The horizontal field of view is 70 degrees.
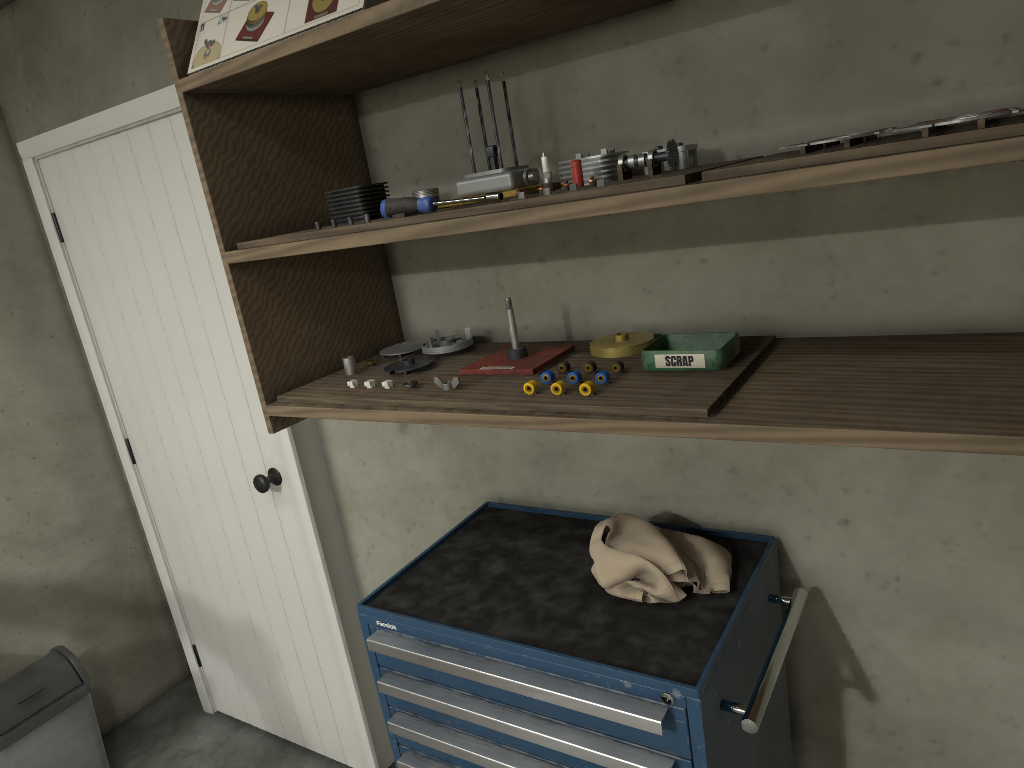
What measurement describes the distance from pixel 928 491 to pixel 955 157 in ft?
2.336

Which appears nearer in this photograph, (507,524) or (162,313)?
(507,524)

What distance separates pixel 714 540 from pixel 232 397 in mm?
1348

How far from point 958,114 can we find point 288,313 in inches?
47.06

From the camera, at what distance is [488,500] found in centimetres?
177.5

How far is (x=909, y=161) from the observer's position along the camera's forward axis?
729 mm

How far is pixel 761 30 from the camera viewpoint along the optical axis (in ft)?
3.757

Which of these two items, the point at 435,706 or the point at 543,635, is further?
the point at 435,706

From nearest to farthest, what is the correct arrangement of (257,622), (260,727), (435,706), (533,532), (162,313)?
(435,706) → (533,532) → (162,313) → (257,622) → (260,727)

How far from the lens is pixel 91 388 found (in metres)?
2.630

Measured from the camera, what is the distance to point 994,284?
3.567 ft

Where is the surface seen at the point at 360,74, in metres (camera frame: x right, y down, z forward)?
(-0.288, -0.588, 1.378)

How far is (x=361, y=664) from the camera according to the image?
219.1 cm

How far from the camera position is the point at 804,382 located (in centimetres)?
102.7

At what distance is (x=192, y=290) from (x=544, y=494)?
111.0 centimetres

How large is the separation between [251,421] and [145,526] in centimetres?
82.8

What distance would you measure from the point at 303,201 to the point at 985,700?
1.589m

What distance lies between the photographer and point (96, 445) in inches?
104.19

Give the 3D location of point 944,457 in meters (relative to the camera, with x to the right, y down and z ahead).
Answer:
(0.714, 0.121, 1.199)

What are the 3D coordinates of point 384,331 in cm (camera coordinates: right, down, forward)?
(-29.7, -12.2, 169.3)

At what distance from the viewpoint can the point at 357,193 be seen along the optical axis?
1.326 metres

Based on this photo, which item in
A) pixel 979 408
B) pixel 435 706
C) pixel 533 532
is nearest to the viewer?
pixel 979 408
